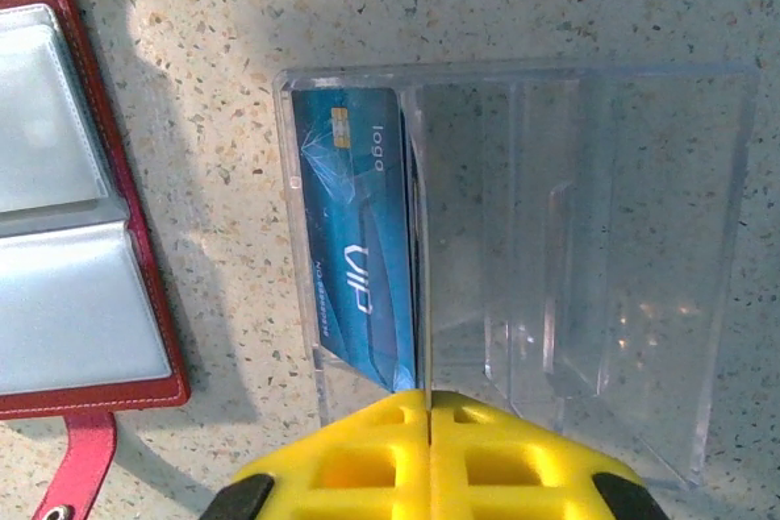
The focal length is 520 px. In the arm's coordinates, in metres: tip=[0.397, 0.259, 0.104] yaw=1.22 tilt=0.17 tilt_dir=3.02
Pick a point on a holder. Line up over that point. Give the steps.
Holder: pixel (66, 286)
Where the gripper would land: (438, 248)
Offset right in the image ≈ -0.135 m
Offset up in the image ≈ -0.013 m
Image right, in the arm's axes = (cos(yaw), sin(yaw)) = (cos(1.22), sin(1.22)) = (0.344, 0.939)
Image up, in the arm's axes = (-sin(yaw), cos(yaw)) = (-0.939, 0.344)
Move = offset right · image right + offset up · image up = -0.135 · (0.344, 0.939) + (-0.013) · (-0.939, 0.344) = (-0.034, -0.131) m
New position = tip + move = (0.397, 0.259) + (-0.034, -0.131) = (0.363, 0.128) m
Distance to move = √((-0.034)² + (-0.131)²) = 0.135 m
Already lined up (within 0.02 m)? 0.135 ≥ 0.02, so no
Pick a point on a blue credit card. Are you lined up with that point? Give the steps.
Blue credit card: pixel (355, 233)
Where the gripper would land: (438, 248)
Offset right in the image ≈ -0.023 m
Offset up in the image ≈ 0.015 m
Image right, in the arm's axes = (cos(yaw), sin(yaw)) = (cos(1.22), sin(1.22)) = (0.344, 0.939)
Image up, in the arm's axes = (-sin(yaw), cos(yaw)) = (-0.939, 0.344)
Move = offset right · image right + offset up · image up = -0.023 · (0.344, 0.939) + 0.015 · (-0.939, 0.344) = (-0.022, -0.016) m
New position = tip + move = (0.397, 0.259) + (-0.022, -0.016) = (0.375, 0.243) m
Distance to move = √((-0.022)² + (-0.016)²) = 0.027 m
Lined up (within 0.02 m)? 0.027 ≥ 0.02, so no
